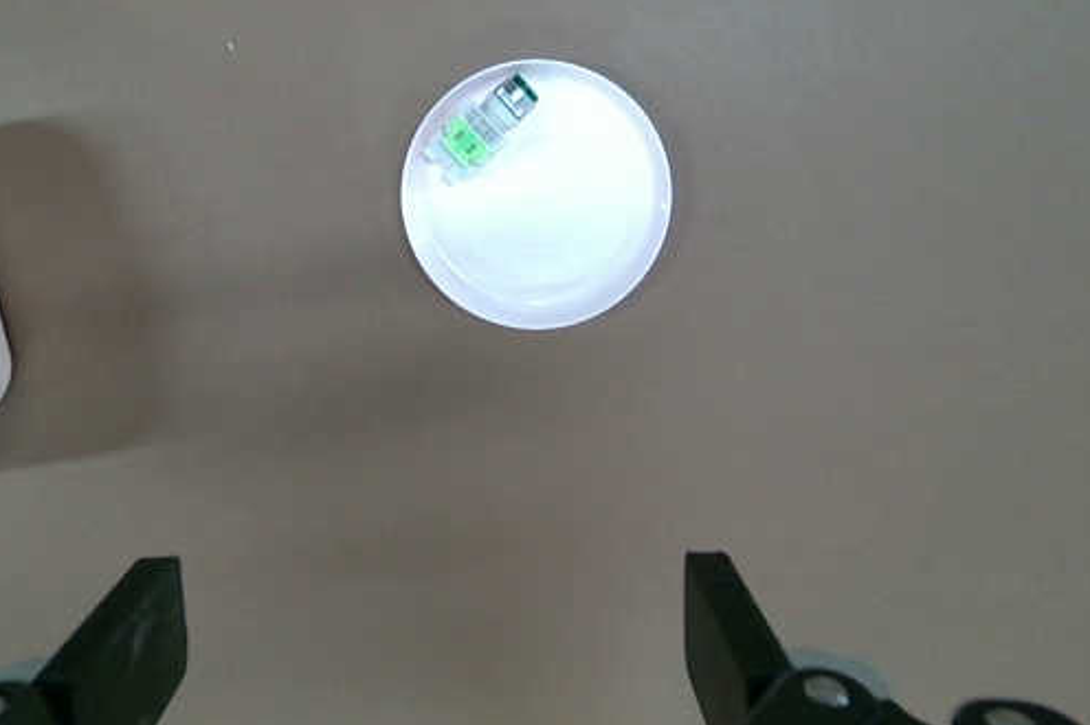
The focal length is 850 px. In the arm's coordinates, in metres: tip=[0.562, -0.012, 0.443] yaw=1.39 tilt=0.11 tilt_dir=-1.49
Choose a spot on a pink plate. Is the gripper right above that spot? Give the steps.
Pink plate: at (552, 222)
Going straight down, the gripper lands at: (534, 254)
Error right in the image ≈ 0.013 m
Error up in the image ≈ 0.023 m
Image right, in the arm's axes = (cos(yaw), sin(yaw)) = (cos(1.39), sin(1.39)) = (0.180, 0.984)
Image up, in the arm's axes = (-sin(yaw), cos(yaw)) = (-0.984, 0.180)
Move = error right × image right + error up × image up = 0.013 × (0.180, 0.984) + 0.023 × (-0.984, 0.180) = (-0.020, 0.017) m
Goal = tip + move = (0.562, -0.012) + (-0.020, 0.017) = (0.542, 0.005) m
Distance to move = √((-0.020)² + 0.017²) = 0.026 m
Lined up (within 0.02 m)? 0.026 ≥ 0.02, so no
